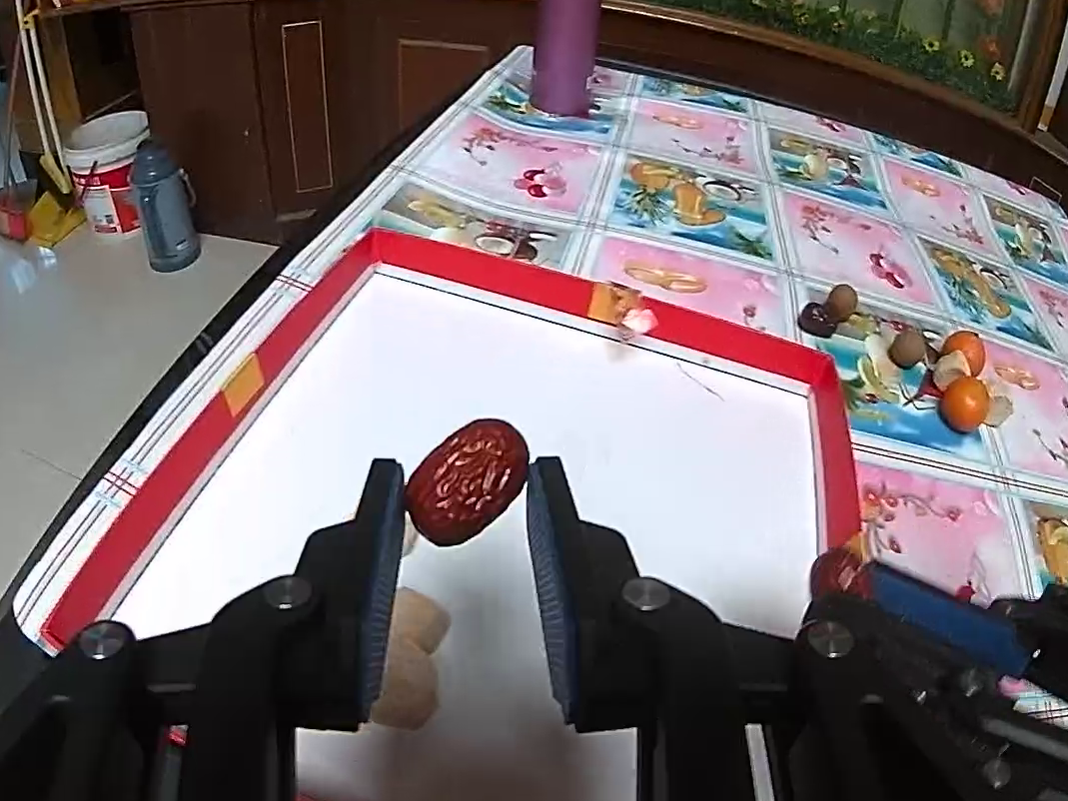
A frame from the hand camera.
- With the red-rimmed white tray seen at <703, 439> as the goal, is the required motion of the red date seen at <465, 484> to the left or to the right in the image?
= right
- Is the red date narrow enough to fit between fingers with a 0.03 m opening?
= Yes.
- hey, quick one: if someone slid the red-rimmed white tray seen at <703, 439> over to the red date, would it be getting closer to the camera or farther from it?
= closer
